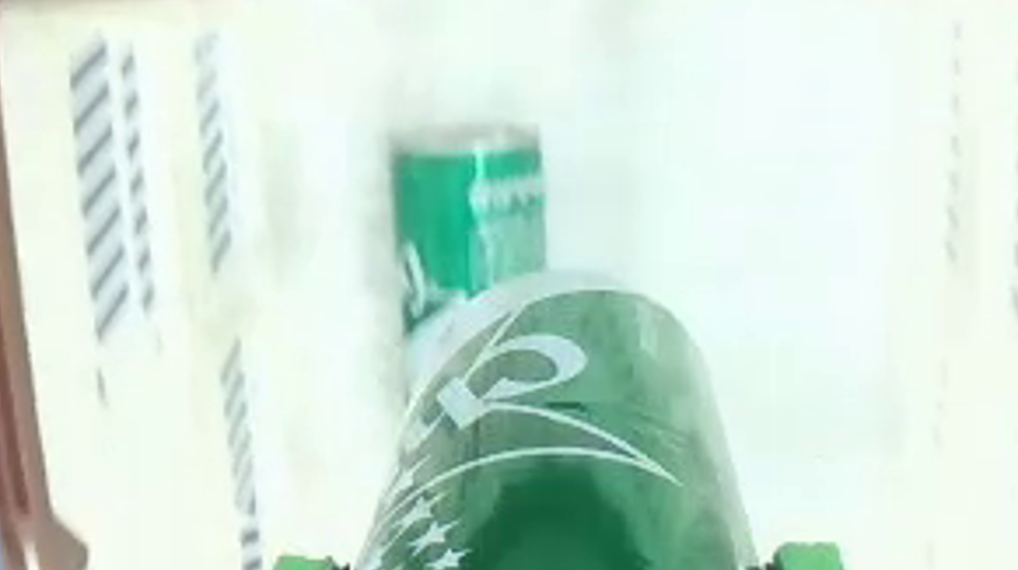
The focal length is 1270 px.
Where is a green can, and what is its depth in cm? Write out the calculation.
Pixel: (470, 183)
Endpoints: (397, 229), (543, 229)
Apparent size = 543 - 397 = 146 px
Real size ~ 4.8 cm
Distance from the camera = focal length * real size / apparent size = 1270 * 4.8 / 146 = 41.8 cm
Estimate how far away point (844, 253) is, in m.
0.434
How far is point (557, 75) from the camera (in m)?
0.438
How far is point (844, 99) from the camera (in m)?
0.422
